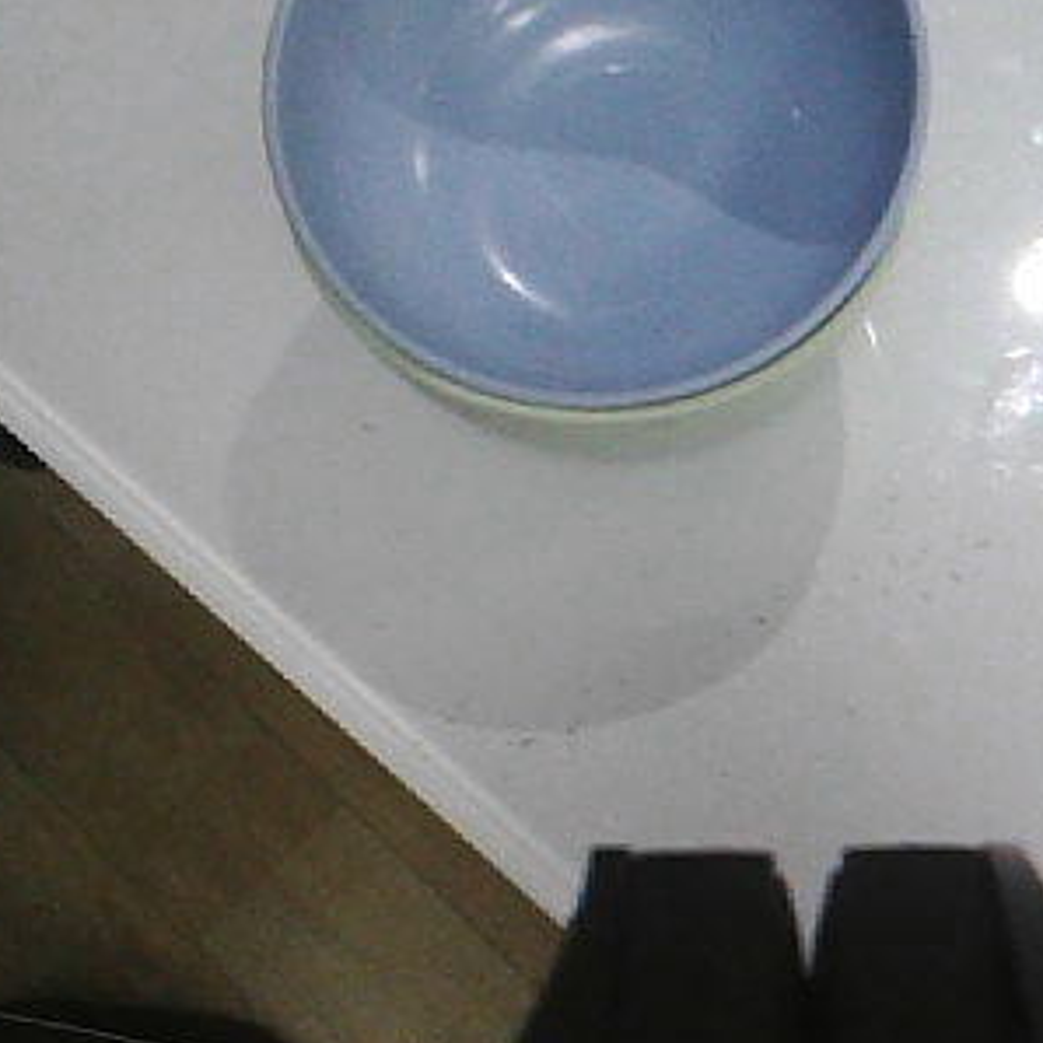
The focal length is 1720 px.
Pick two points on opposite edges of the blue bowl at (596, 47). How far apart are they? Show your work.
Actual span ≈ 13.4 cm
Opposite edges: (267, 96), (922, 96)
Span in the image = 922 - 267 = 655 px
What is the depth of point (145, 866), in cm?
107.8
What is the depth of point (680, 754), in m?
0.372
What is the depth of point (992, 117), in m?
0.442
